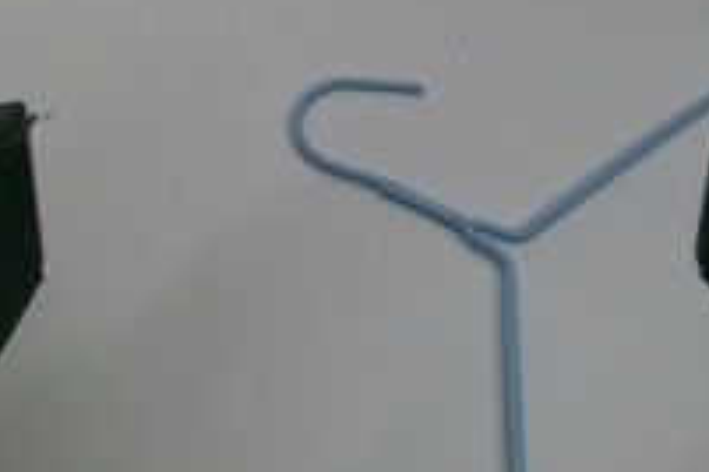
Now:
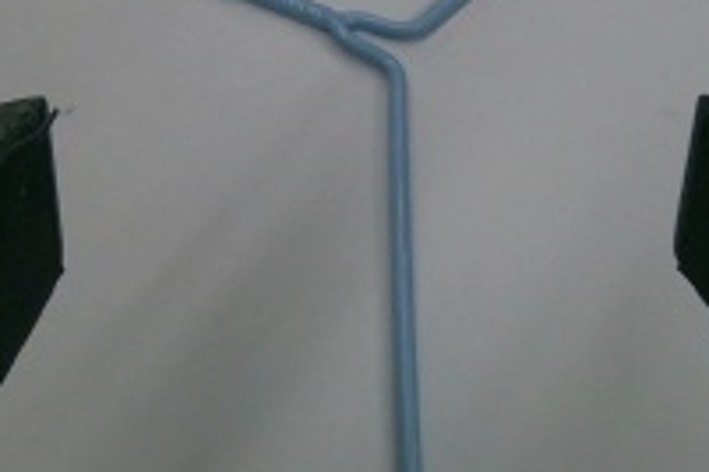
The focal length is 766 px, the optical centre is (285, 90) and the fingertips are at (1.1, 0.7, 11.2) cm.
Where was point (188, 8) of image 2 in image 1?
[359, 206]
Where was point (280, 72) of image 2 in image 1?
[421, 258]
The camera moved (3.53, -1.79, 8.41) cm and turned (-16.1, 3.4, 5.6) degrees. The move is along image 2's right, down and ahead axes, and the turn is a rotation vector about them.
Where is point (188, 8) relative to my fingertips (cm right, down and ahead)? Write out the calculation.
Match in image 1: (359, 206)
Lens distortion: small
With the camera's turn undone = (359, 206) rotated by (16.1, -3.4, -5.6) degrees = (313, -16)
Disparity in x = 313 - 188 = 125 px
Pixels from centre = 313 - 285 = 28 px
Depth = (focal length × move right - pixels from centre × move ahead) / disparity = (766 × 3.53 - 28 × 8.41) / 125 = (2703.98 - 235.48) / 125 = 2468.5 / 125 = 19.7 cm
Right of the camera = (x - centre x) × depth / focal length = (188 - 285) × 19.7 / 766 = -2.5 cm
Down from the camera = (y - centre y) × depth / focal length = (8 - 90) × 19.7 / 766 = -2.1 cm
Offset = (right, down, depth) - fingertips = (-2.5, -2.1, 19.7) - (1.1, 0.7, 11.2) = (-3.6, -2.8, 8.5) cm
Between the fingers? no
